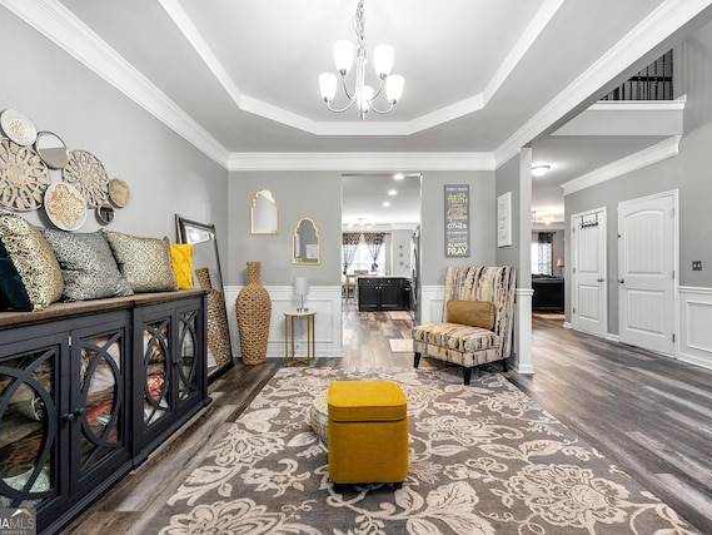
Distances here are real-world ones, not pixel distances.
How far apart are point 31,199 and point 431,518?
242cm

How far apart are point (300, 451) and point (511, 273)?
8.67ft

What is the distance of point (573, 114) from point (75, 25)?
3459 millimetres

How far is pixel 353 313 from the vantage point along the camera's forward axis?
8.23m

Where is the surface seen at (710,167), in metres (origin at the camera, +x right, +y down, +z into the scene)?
(3.78, -1.07, 3.66)

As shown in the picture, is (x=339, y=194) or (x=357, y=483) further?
(x=339, y=194)

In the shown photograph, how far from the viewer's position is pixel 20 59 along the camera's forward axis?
5.46ft

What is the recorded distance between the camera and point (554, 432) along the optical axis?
2.26 m

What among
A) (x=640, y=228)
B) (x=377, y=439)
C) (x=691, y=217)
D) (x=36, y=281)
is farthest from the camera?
(x=640, y=228)

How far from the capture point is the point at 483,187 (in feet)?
13.8

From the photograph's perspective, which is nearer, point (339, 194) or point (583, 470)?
point (583, 470)

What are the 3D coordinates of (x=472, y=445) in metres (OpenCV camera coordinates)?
(0.72, 1.10, 2.11)

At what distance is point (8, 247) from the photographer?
1.27m

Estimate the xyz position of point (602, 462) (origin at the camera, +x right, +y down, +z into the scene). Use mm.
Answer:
(1384, 1096, 1921)

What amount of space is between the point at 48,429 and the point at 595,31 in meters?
3.38

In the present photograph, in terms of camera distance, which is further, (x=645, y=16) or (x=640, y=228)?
(x=640, y=228)

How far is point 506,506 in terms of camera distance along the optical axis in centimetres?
158

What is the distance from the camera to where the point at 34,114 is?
173 cm

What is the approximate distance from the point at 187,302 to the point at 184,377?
20.9 inches

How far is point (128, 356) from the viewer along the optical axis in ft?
5.94

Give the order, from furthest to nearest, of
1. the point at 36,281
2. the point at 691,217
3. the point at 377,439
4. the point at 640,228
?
1. the point at 640,228
2. the point at 691,217
3. the point at 377,439
4. the point at 36,281

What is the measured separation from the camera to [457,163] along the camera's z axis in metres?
4.20

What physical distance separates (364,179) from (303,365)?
3543 mm
